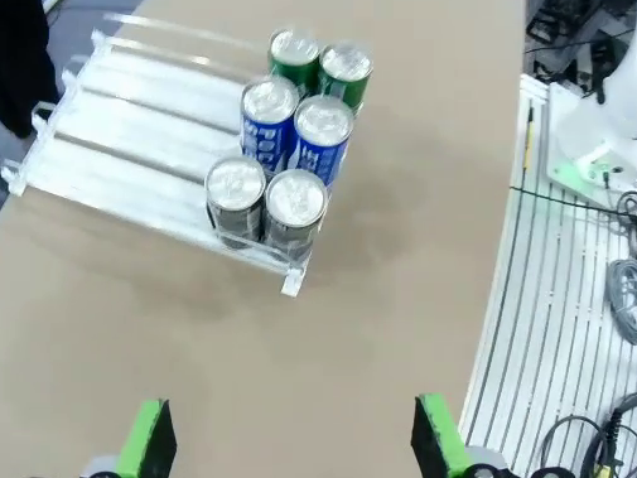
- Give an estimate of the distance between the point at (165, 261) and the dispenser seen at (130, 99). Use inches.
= 9
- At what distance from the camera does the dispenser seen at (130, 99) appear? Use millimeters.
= 533
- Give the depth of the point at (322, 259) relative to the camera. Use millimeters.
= 502
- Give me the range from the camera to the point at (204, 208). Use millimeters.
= 496
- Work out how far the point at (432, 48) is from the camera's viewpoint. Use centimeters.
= 63
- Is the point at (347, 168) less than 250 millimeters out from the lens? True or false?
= False.
